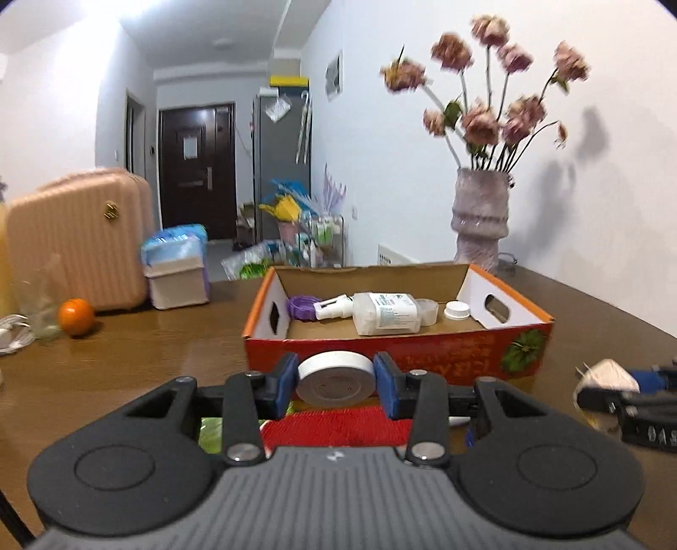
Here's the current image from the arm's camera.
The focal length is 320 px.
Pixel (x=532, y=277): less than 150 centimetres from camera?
Yes
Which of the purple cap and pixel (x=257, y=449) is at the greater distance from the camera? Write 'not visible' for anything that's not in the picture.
The purple cap sits farther back.
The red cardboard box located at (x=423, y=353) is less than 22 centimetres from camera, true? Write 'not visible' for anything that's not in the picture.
No
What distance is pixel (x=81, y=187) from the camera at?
Approximately 37.0 centimetres.
